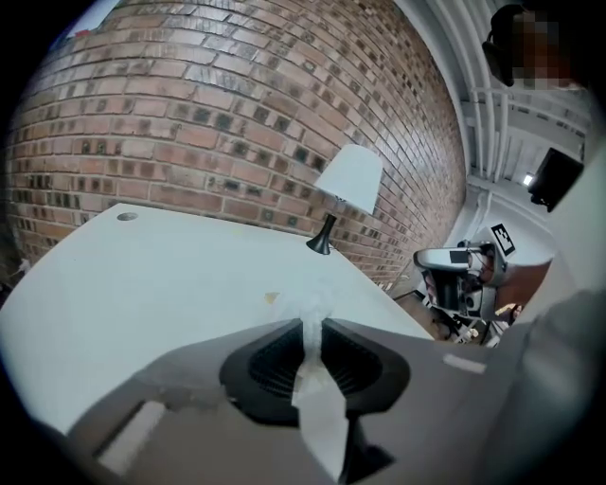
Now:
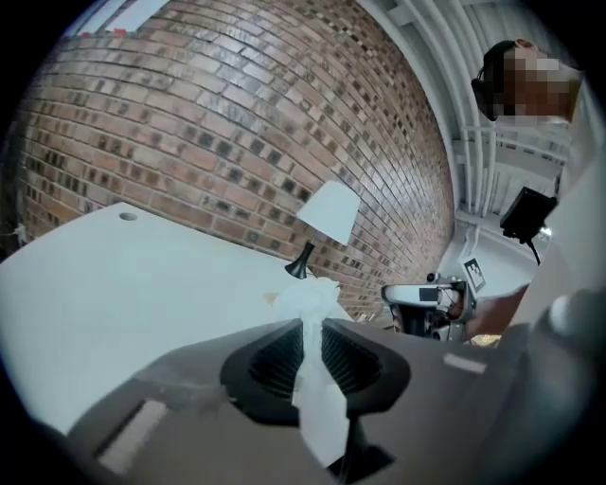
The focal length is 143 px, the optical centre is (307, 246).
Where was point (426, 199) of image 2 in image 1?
[439, 163]
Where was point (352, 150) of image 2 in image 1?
[364, 111]
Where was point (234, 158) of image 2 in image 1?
[237, 130]
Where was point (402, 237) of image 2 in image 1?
[418, 203]
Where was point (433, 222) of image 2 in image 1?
[446, 186]
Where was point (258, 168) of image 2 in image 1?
[265, 138]
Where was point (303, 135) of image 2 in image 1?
[311, 98]
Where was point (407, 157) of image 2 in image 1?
[420, 119]
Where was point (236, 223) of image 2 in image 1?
[248, 202]
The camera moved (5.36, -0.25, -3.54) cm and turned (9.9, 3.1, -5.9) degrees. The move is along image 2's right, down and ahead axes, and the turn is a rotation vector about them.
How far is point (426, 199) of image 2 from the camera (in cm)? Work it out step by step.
Same point in image 1: (439, 163)
Lens distortion: too large to triangulate
Depth ~ 107.0 cm
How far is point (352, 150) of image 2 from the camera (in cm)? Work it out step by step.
Same point in image 1: (364, 111)
Lens distortion: too large to triangulate
Depth ~ 57.6 cm
